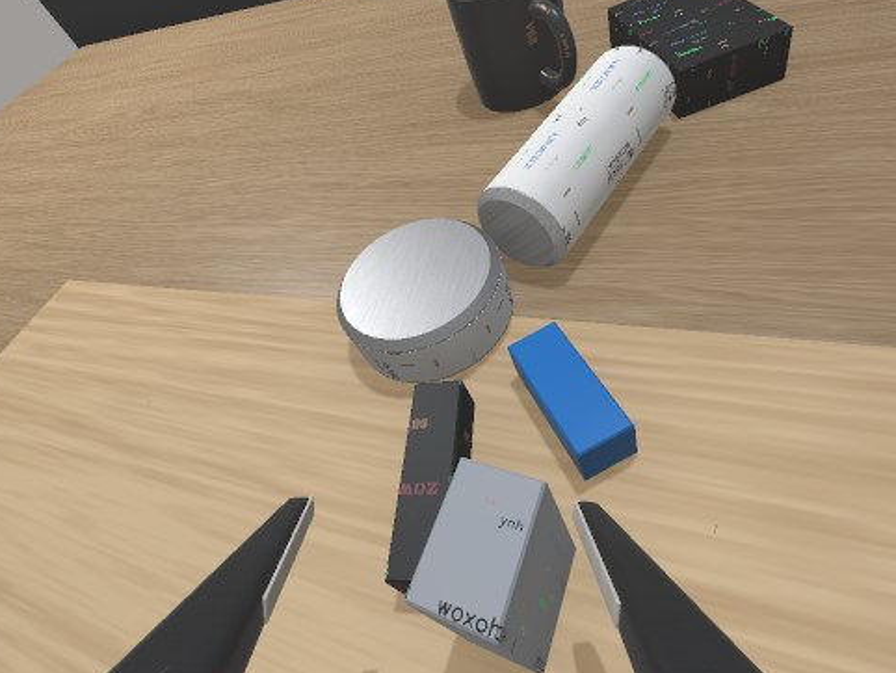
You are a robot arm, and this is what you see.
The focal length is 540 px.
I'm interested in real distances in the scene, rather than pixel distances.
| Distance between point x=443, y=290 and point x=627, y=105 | 0.14 m |
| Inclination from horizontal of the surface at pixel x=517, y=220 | 90° |
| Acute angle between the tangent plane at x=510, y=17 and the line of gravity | 1° |
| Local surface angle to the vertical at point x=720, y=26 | 90° |
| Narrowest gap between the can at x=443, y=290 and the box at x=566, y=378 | 0.02 m |
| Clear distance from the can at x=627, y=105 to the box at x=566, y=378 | 0.05 m |
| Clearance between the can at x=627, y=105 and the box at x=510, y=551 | 0.13 m |
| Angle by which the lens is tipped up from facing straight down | 40° |
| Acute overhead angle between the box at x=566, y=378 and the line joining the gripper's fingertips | 67° |
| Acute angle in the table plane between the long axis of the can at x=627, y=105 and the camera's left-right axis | 52° |
